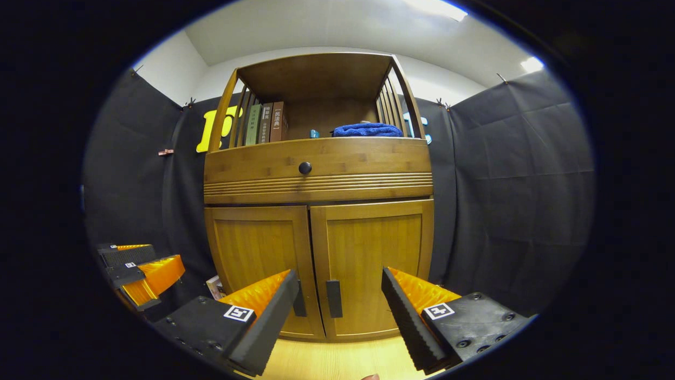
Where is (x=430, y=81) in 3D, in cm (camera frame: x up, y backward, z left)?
(126.6, -125.8, -95.0)

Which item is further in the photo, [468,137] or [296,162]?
[468,137]

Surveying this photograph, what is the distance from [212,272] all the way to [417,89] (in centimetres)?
227.5

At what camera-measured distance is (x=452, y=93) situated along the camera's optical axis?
1266mm

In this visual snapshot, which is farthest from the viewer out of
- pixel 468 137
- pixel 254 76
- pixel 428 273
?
pixel 468 137

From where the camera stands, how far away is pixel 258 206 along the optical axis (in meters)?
0.365

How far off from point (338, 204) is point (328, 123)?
0.636 metres

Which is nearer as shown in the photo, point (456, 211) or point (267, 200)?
point (267, 200)

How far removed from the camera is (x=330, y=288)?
336mm

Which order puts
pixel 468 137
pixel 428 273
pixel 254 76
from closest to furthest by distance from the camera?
pixel 428 273
pixel 254 76
pixel 468 137

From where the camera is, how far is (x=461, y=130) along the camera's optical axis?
2.723ft

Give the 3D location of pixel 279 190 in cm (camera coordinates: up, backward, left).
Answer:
(-0.1, -36.5, 12.6)

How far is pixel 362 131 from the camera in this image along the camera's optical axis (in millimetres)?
467

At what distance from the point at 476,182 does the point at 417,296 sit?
0.988 meters

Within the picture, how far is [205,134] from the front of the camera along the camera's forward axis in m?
0.822

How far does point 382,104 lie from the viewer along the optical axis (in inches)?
29.22

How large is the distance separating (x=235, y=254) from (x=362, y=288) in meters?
0.324

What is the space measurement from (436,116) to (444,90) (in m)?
0.693

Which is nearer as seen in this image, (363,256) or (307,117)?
(363,256)

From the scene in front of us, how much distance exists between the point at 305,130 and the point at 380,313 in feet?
3.011

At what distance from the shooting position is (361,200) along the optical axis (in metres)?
0.368

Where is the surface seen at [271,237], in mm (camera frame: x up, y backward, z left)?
(-121, -356, 149)

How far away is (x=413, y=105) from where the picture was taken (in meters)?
0.430
